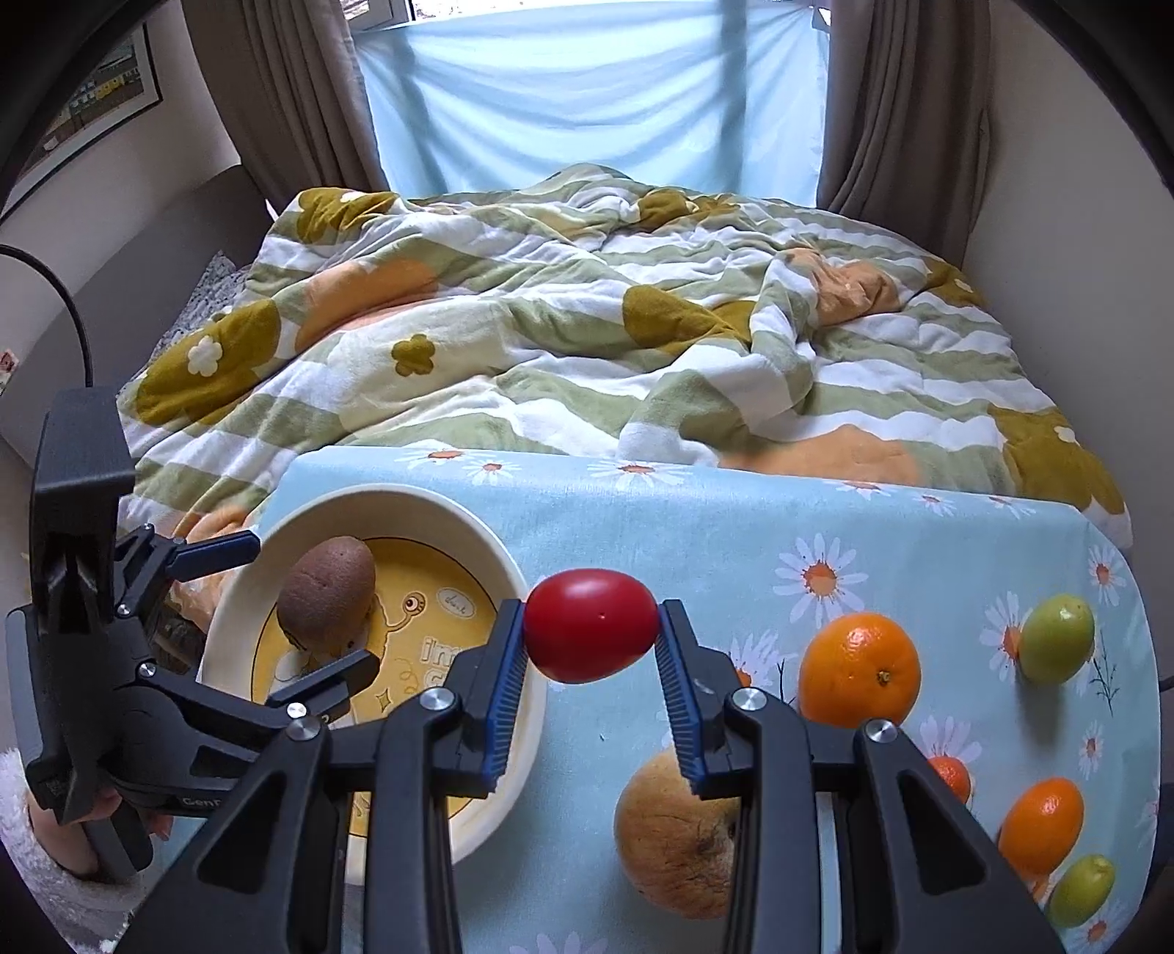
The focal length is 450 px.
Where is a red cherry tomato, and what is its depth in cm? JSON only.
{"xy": [588, 624], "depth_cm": 10.2}
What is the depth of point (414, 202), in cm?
97.0
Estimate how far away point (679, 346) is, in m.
0.551
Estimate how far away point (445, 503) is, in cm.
21.1
